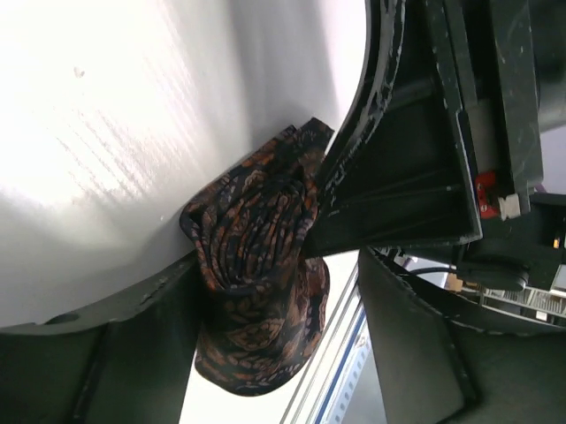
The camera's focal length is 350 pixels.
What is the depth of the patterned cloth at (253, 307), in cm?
15.4
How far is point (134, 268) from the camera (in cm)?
12.4
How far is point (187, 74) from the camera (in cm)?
12.7
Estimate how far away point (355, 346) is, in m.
0.350
